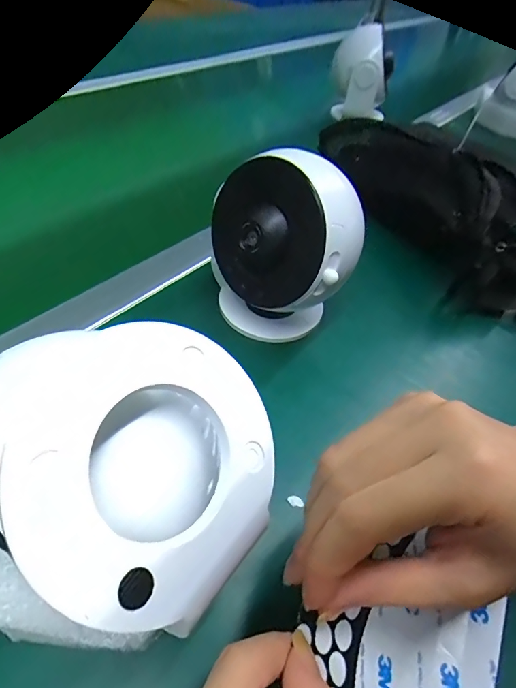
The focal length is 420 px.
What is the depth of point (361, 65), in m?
0.593
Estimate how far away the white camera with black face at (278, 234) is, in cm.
30.0
